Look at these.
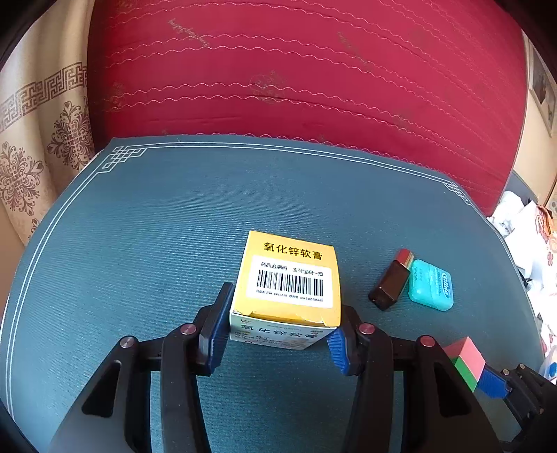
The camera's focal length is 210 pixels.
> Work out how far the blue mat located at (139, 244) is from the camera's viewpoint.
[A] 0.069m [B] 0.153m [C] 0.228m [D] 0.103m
B
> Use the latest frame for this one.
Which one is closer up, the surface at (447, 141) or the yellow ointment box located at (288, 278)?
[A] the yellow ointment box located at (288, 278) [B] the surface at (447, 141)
A
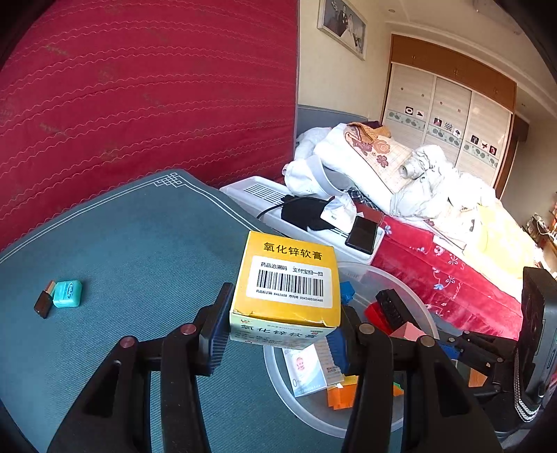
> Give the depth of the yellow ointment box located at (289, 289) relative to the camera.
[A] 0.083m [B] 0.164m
A
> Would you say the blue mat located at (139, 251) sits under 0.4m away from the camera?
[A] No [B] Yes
B
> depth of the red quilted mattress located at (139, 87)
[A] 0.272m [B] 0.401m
B
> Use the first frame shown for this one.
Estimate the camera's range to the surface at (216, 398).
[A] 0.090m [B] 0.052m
A
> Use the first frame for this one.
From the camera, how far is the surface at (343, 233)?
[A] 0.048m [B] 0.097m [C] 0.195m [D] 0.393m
C
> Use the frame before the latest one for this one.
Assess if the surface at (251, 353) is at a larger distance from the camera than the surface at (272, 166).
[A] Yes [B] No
B
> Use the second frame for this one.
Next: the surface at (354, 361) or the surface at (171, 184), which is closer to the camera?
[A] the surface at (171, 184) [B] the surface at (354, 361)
B
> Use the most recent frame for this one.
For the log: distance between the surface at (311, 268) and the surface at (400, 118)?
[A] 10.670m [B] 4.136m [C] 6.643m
B
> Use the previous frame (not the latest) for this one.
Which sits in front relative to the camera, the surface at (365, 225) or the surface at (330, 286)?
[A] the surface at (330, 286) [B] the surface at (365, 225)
A
